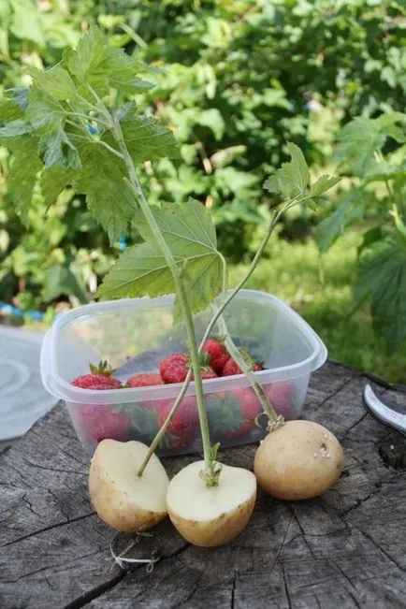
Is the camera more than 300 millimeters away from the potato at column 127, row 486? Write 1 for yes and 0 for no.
1
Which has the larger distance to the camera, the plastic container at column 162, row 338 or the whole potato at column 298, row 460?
The plastic container
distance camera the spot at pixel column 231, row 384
695 millimeters
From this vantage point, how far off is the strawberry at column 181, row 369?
723 millimeters
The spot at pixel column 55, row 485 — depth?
700 millimeters
